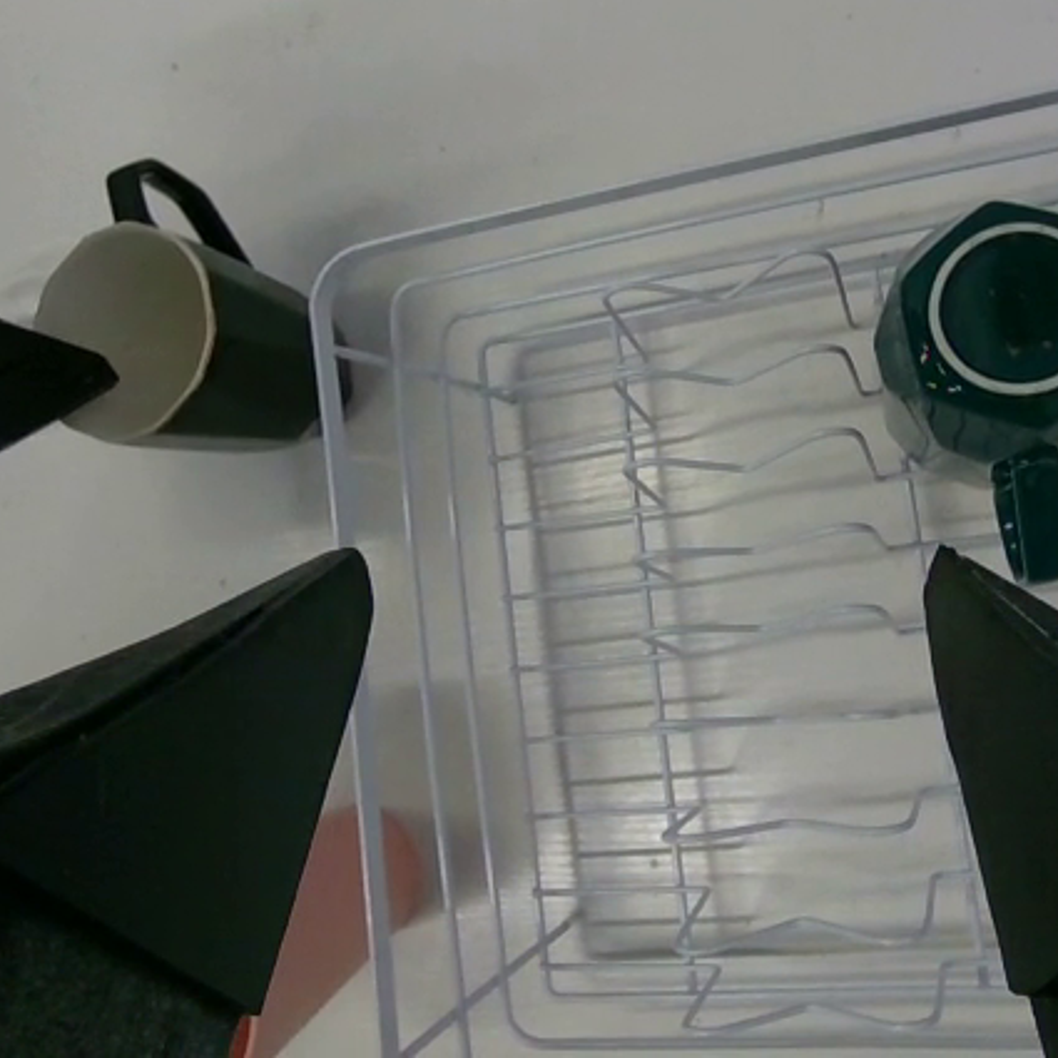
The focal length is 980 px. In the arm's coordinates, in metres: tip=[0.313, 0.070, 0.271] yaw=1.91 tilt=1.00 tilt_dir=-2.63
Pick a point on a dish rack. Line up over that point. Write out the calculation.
Dish rack: pixel (633, 504)
Spot straight below the gripper: (844, 563)
Offset right in the picture ≈ -0.090 m
Offset up in the picture ≈ 0.025 m
Picture right, in the arm's axes = (cos(yaw), sin(yaw)) = (cos(1.91), sin(1.91)) = (-0.333, 0.943)
Picture up, in the arm's axes = (-sin(yaw), cos(yaw)) = (-0.943, -0.333)
Move = offset right · picture right + offset up · picture up = -0.090 · (-0.333, 0.943) + 0.025 · (-0.943, -0.333) = (0.006, -0.093) m
New position = tip + move = (0.313, 0.070) + (0.006, -0.093) = (0.319, -0.023) m
Length of the move = √(0.006² + (-0.093)²) = 0.093 m
Already lined up (within 0.02 m)? 0.093 ≥ 0.02, so no
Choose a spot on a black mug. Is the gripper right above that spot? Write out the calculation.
Black mug: pixel (205, 342)
Spot straight below the gripper: (844, 563)
Offset right in the picture ≈ -0.216 m
Offset up in the picture ≈ 0.080 m
Picture right, in the arm's axes = (cos(yaw), sin(yaw)) = (cos(1.91), sin(1.91)) = (-0.333, 0.943)
Picture up, in the arm's axes = (-sin(yaw), cos(yaw)) = (-0.943, -0.333)
Move = offset right · picture right + offset up · picture up = -0.216 · (-0.333, 0.943) + 0.080 · (-0.943, -0.333) = (-0.004, -0.230) m
New position = tip + move = (0.313, 0.070) + (-0.004, -0.230) = (0.309, -0.160) m
Length of the move = √((-0.004)² + (-0.230)²) = 0.230 m
Lined up (within 0.02 m)? 0.230 ≥ 0.02, so no
